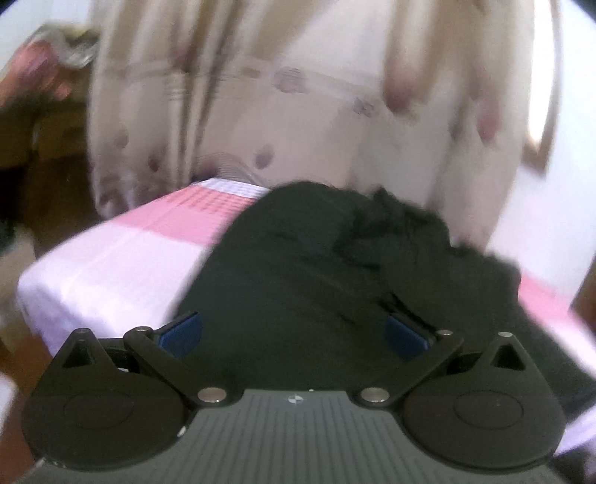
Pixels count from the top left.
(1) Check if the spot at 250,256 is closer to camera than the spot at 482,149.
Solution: yes
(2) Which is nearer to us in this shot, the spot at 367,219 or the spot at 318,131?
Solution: the spot at 367,219
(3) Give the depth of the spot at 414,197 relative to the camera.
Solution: 75.5 centimetres
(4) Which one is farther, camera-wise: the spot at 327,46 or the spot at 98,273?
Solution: the spot at 327,46
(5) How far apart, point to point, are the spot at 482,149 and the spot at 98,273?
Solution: 89.3 centimetres
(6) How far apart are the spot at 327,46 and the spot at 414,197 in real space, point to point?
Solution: 48.8 centimetres
